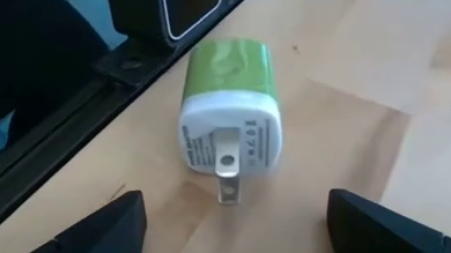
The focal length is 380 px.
Does dragging the black frame rail near column 120, row 83 rightward take it away from the middle of the image?
no
If the photo is rotated 180 degrees, on which side of the black frame rail near column 120, row 83 does the small green-and-white plug block near column 229, row 110 appear, left or right?
left
